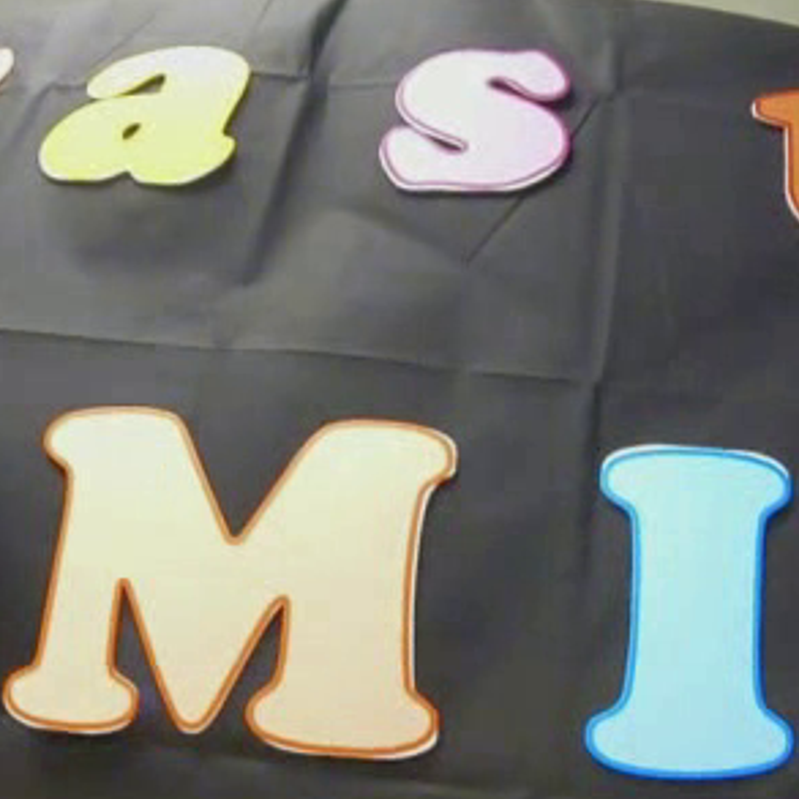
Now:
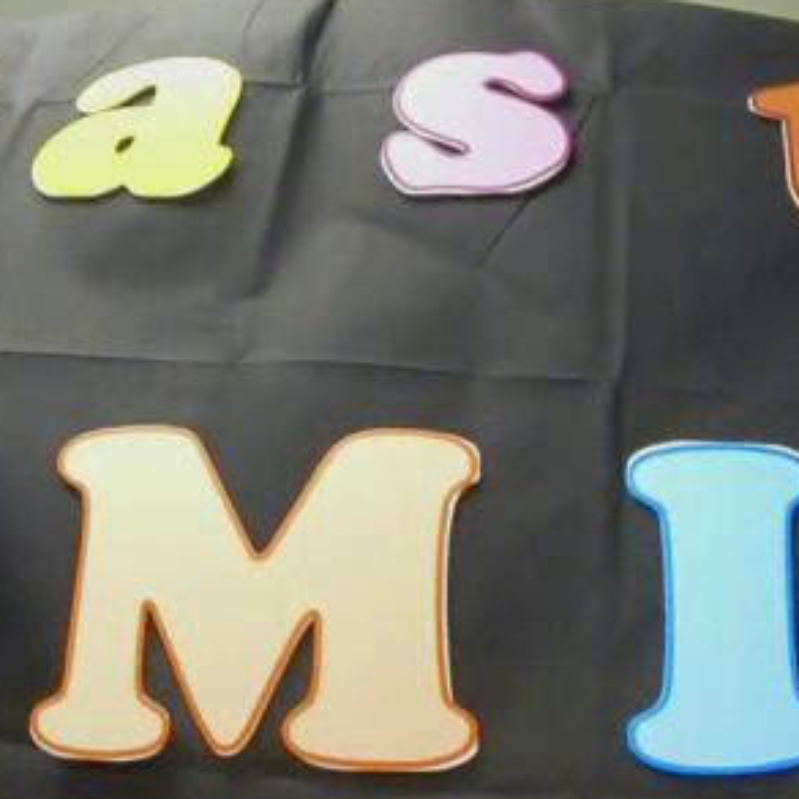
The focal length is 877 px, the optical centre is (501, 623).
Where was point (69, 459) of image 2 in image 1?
[56, 438]
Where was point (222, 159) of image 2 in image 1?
[224, 149]
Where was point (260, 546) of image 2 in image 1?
[236, 531]
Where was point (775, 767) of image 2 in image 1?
[733, 774]
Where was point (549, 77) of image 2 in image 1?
[552, 78]
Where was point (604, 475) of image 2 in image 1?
[579, 475]
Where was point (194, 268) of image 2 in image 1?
[191, 255]
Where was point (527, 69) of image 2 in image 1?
[531, 69]
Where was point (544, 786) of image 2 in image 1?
[501, 780]
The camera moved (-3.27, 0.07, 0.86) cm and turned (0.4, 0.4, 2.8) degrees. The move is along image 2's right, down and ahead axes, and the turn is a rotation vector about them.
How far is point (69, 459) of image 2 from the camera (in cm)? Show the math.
In image 1: (56, 438)
Lens distortion: too large to triangulate
Depth by eye ≈ 69.4 cm
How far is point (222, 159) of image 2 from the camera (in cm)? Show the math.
In image 1: (224, 149)
Lens distortion: too large to triangulate
Depth by eye ≈ 77.7 cm
